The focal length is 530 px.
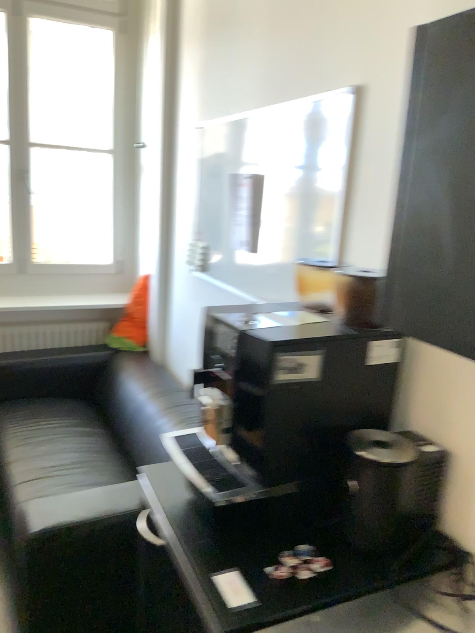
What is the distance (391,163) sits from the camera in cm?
127

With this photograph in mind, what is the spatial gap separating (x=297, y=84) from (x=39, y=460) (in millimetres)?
1825

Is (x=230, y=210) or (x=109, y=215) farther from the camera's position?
(x=109, y=215)

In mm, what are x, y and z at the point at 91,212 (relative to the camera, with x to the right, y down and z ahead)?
(-956, -639, 3488)

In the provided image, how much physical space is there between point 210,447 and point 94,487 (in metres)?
0.84

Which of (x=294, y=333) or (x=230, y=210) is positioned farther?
(x=230, y=210)

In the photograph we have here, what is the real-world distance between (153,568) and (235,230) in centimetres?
119

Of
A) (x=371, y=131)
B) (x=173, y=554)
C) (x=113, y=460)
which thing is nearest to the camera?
(x=173, y=554)

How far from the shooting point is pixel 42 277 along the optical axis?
338 centimetres

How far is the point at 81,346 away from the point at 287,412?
2504mm

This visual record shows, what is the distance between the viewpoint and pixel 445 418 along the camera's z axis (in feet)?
3.77

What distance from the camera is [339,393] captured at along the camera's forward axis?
42.8 inches

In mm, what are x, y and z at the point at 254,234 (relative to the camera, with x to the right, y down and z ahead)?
(65, -268, 1896)

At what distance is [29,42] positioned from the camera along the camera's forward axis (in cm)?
311

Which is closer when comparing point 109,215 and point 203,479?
point 203,479

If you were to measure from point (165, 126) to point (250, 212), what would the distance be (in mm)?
1143

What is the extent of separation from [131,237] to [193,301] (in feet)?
4.12

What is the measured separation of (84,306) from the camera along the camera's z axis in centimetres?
326

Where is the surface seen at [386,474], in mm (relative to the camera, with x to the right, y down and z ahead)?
(310, 343, 1099)

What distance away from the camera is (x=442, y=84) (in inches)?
27.4

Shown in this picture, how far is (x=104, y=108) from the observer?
3344mm

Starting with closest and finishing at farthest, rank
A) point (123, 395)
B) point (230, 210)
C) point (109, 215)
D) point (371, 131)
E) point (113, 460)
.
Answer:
1. point (371, 131)
2. point (230, 210)
3. point (113, 460)
4. point (123, 395)
5. point (109, 215)

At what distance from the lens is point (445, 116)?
0.70m
